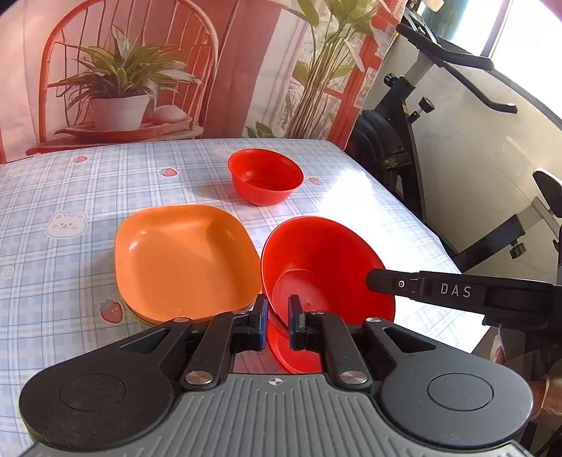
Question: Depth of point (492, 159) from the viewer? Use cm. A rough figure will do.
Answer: Approximately 71 centimetres.

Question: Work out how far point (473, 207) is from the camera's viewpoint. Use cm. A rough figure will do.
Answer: The camera is 82 centimetres from point (473, 207).

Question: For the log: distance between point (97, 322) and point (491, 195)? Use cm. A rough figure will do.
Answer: Just about 117 centimetres.

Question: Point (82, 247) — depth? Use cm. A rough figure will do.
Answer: About 26 centimetres from the camera.

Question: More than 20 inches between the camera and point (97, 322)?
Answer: no

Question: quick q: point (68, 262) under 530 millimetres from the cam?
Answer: yes

